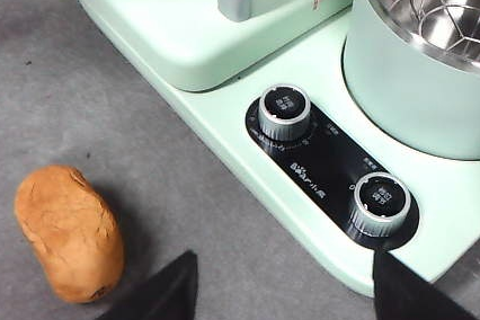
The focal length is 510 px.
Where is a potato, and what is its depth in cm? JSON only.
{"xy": [68, 224], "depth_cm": 30.5}
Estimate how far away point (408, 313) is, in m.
0.094
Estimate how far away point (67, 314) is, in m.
0.321
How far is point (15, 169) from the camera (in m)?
0.376
